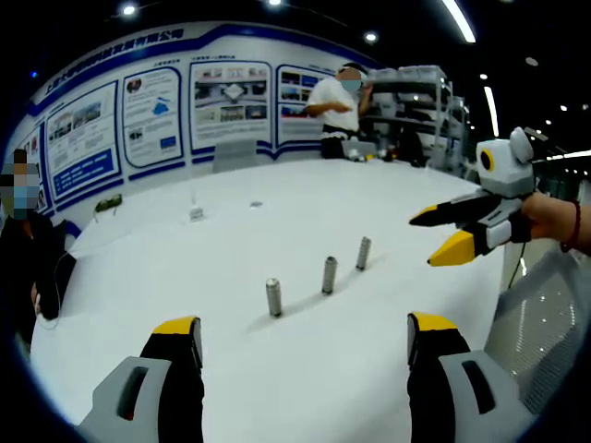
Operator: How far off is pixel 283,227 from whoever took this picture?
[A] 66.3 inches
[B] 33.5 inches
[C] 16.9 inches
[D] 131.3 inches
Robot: [C]
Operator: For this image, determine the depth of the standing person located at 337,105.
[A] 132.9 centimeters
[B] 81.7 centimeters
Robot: [A]
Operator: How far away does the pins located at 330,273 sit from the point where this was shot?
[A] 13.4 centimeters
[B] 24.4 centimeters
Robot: [B]
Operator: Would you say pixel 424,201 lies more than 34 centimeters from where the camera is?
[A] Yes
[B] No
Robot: [A]
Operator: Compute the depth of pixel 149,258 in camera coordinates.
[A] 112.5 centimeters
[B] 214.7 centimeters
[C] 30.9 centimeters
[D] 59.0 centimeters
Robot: [C]
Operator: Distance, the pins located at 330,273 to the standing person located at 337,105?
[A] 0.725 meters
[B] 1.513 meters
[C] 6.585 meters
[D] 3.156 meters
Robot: [B]
